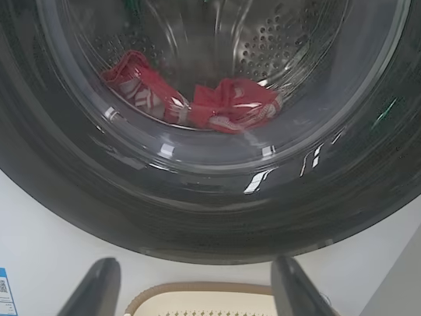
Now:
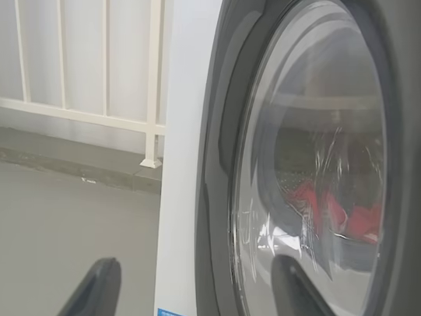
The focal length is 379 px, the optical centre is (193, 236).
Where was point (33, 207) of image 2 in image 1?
out of view
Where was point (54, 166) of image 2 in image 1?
out of view
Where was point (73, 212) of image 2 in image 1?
out of view
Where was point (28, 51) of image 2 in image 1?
out of view
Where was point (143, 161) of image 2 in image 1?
out of view
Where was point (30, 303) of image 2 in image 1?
out of view
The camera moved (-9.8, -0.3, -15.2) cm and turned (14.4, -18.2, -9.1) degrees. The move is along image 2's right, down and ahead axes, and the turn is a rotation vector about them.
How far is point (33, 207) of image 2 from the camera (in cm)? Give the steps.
Match in image 1: out of view, so can't triangulate
Depth by eye ≈ 141.1 cm
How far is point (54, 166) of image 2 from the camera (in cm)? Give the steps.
Match in image 1: out of view, so can't triangulate
Depth by eye ≈ 171.6 cm
